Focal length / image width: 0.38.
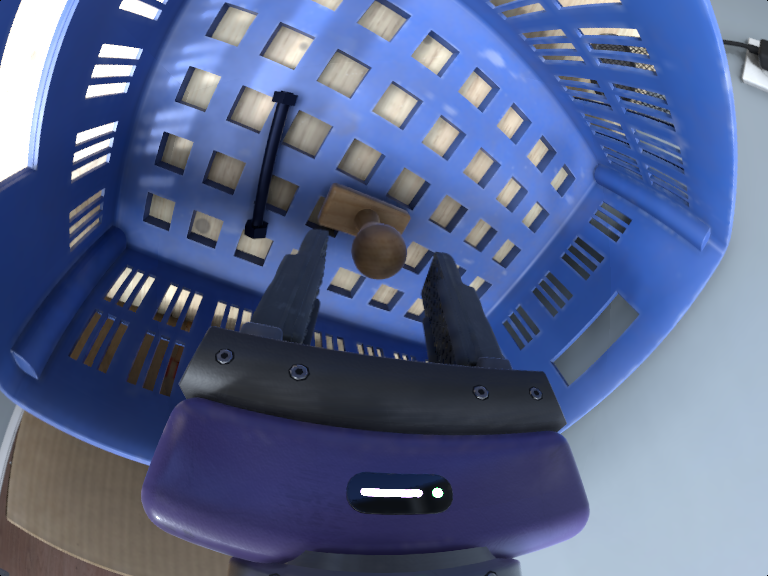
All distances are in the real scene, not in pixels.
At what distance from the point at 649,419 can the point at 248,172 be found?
38.0 cm

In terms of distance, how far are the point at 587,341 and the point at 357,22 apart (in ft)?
1.114

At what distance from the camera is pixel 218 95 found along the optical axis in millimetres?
135

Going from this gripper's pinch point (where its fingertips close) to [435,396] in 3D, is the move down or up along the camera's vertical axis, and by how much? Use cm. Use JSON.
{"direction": "down", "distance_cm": 3.8}

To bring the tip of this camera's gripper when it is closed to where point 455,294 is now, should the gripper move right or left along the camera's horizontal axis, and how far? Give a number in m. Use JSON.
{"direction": "right", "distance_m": 0.033}

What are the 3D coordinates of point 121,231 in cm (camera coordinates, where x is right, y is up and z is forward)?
(-20.8, 4.5, 15.9)

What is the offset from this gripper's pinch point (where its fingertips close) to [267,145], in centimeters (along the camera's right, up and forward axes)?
(-7.0, 7.6, 0.3)

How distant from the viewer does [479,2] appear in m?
0.113

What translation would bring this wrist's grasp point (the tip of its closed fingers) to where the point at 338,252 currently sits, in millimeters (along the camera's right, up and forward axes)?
(-33, 15, 76)

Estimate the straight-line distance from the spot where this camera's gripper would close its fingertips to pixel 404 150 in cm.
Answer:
9.4

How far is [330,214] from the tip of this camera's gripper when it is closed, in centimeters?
6.2

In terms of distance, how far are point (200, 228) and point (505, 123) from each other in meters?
0.264

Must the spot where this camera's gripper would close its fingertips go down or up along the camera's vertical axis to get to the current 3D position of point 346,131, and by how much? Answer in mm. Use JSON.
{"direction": "up", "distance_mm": 91}

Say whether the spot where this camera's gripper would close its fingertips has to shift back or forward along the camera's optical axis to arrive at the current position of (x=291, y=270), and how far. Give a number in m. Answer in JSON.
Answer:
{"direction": "back", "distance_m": 0.047}

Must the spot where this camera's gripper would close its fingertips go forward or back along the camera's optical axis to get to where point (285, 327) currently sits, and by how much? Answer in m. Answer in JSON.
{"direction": "back", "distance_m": 0.070}

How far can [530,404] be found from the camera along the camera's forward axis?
0.210 ft

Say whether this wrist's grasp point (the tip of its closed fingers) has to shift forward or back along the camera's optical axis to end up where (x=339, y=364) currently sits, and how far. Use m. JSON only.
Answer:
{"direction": "back", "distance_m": 0.089}

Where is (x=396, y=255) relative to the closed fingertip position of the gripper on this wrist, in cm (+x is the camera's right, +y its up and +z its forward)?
(1.0, 0.4, 0.1)

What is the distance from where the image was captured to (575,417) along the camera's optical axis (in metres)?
0.192

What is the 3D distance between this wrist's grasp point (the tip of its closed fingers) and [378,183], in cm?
7.9
